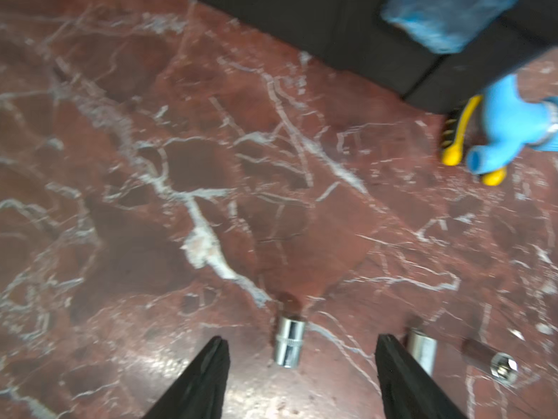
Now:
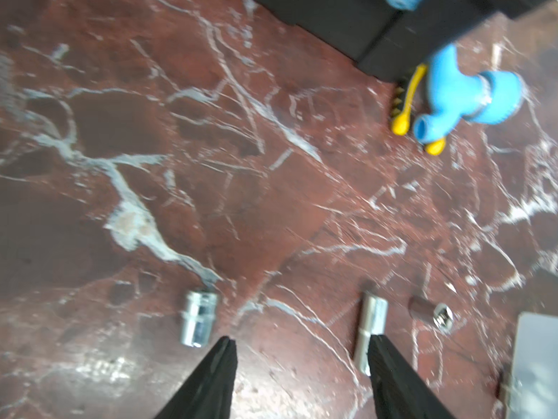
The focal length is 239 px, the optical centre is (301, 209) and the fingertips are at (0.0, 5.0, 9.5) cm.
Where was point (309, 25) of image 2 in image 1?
[357, 69]
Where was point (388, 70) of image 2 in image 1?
[437, 103]
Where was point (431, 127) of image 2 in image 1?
[486, 159]
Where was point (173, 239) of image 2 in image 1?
[232, 260]
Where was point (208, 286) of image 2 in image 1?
[258, 305]
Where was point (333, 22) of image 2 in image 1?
[380, 66]
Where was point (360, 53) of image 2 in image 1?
[407, 90]
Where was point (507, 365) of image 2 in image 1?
out of view
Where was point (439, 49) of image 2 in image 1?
[495, 80]
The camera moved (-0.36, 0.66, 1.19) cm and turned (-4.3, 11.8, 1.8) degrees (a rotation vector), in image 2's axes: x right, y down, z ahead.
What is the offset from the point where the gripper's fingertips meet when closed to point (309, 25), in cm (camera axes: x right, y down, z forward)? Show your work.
In image 1: (357, 69)
Lens distortion: small
Without the rotation = (357, 69) rotated by (4.3, -11.8, -1.8) degrees = (303, 47)
Shift in y = 47 − 25 = 22 px
Pixels from centre = 47 − 209 = -162 px
Depth = (focal length × move down − pixels from centre × move ahead) ÷ shift = (239 × 0.66 − (-162) × 1.19) ÷ 22 = (157.74 − (-192.78)) ÷ 22 = 350.52 ÷ 22 = 15.9 cm
Right of the camera ≈ 0.5 cm
Down from the camera ≈ -11.5 cm
From the fingertips = (right, down, depth) − fingertips = (0.5, -11.5, 15.9) − (0.0, 5.0, 9.5) = (0.5, -16.5, 6.4) cm
Between the fingers? no
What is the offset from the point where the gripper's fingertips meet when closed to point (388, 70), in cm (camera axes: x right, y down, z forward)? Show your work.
In image 1: (437, 103)
Lens distortion: small, but non-square pixels can throw off triangulation
Estimated depth ≈ 18.3 cm
Right of the camera ≈ 6.7 cm
Down from the camera ≈ -10.0 cm
From the fingertips = (right, down, depth) − fingertips = (6.7, -10.0, 18.3) − (0.0, 5.0, 9.5) = (6.7, -15.0, 8.8) cm
Between the fingers? no
